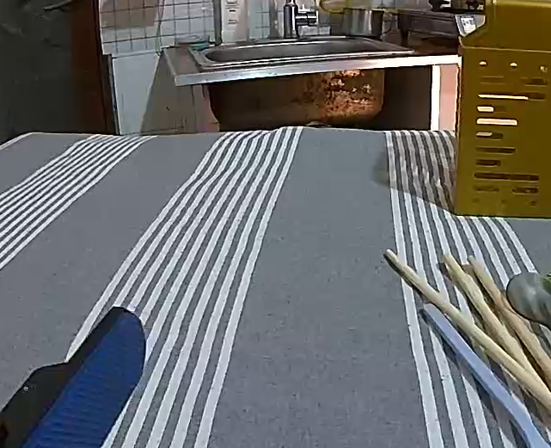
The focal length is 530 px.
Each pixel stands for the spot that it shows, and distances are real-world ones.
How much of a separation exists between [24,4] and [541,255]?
5.372 feet

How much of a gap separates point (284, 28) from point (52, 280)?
1440 millimetres

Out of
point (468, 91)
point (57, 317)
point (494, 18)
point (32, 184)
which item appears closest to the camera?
point (57, 317)

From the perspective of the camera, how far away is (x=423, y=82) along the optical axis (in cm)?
124.6

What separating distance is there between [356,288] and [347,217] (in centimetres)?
9.7

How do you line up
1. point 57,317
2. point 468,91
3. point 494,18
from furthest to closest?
point 494,18, point 468,91, point 57,317

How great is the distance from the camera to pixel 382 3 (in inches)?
64.43

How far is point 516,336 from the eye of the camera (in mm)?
251

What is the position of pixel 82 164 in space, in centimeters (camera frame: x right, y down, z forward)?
(-20.2, -5.7, 52.6)

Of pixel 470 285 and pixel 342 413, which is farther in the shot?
pixel 470 285

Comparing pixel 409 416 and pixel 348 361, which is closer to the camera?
pixel 409 416

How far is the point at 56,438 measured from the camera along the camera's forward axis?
81 mm

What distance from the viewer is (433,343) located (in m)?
0.26

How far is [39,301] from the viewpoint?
1.002ft

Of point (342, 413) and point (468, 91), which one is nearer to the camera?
point (342, 413)

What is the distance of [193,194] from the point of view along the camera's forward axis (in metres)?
0.44

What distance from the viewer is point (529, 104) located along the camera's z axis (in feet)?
1.12

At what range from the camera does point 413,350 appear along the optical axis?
0.839 feet

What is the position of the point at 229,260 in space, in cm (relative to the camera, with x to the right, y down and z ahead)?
(-3.1, 2.4, 34.8)

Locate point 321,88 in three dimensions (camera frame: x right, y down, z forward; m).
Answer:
(0.105, -0.322, 1.233)

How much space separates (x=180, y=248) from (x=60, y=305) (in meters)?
0.10

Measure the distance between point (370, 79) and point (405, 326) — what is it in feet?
3.56

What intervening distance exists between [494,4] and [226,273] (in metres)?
0.30
